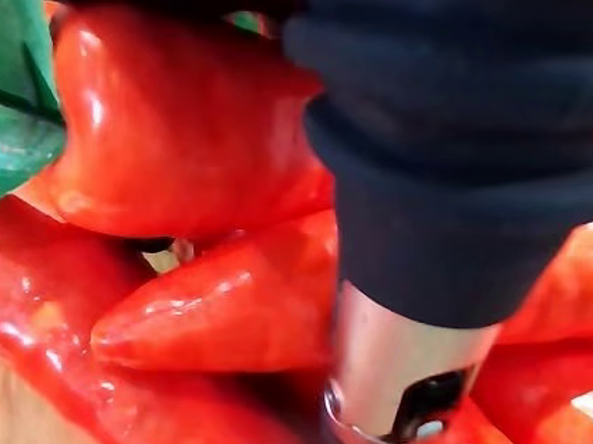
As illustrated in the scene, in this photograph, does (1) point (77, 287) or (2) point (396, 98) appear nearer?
(2) point (396, 98)

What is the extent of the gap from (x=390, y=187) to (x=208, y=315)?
0.040 m

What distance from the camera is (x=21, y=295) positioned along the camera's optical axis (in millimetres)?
86

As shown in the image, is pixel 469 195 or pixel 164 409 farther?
pixel 164 409

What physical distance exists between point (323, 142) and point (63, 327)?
0.066 m

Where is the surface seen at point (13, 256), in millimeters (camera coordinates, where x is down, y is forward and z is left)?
(8, 88, 63)

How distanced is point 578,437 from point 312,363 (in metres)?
0.058

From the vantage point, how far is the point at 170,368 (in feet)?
0.257

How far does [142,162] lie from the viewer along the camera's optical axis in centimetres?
6.9

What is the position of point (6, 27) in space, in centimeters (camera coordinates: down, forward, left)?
(-3.2, 6.8, 4.8)

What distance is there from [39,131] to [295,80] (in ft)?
0.157

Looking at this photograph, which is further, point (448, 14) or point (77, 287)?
point (77, 287)

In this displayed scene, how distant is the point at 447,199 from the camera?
0.057m

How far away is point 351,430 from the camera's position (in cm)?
7.8

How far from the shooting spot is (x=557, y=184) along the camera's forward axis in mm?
57

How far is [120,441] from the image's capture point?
3.01 inches

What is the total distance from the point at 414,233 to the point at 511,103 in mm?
19

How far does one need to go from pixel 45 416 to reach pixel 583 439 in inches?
4.75

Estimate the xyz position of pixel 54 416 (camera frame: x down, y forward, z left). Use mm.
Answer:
(48, 96, 59)

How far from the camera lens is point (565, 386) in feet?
0.312

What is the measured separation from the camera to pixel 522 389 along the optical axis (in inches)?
3.78
